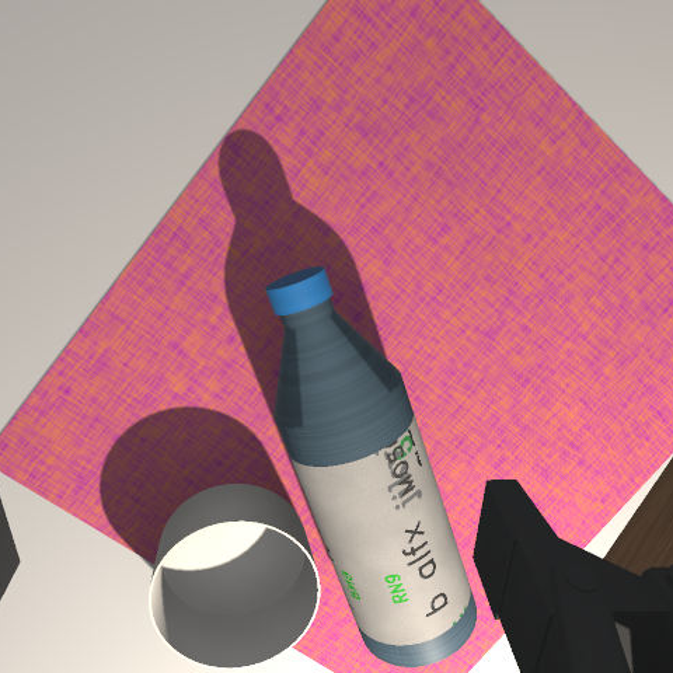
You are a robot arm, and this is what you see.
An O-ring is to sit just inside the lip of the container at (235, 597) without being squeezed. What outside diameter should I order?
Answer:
About 9 cm
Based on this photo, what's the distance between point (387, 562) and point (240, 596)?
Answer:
About 11 cm
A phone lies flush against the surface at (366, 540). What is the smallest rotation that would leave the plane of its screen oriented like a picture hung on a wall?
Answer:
About 68 degrees
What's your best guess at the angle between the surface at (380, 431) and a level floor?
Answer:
About 19 degrees
